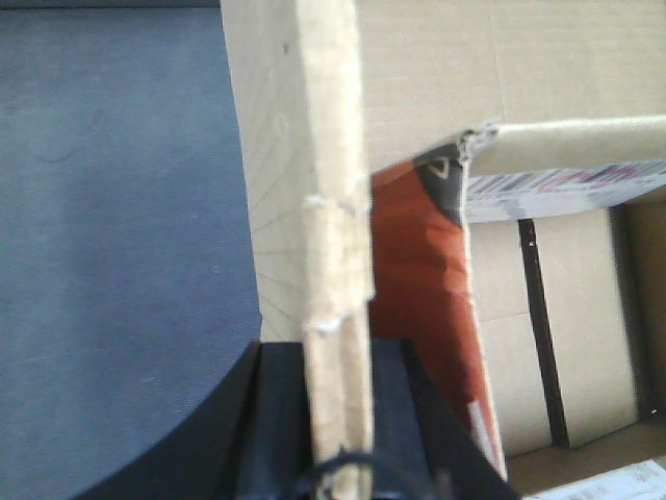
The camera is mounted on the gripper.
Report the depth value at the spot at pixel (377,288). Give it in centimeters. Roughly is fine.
Approximately 16 cm

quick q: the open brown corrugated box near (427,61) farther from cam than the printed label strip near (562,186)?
Yes

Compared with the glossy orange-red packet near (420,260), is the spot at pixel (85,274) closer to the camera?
No

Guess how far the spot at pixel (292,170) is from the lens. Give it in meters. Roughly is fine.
Approximately 0.09 m

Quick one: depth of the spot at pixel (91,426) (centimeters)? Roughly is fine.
Approximately 49 cm

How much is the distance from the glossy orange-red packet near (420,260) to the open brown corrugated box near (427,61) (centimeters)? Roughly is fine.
Approximately 19 cm

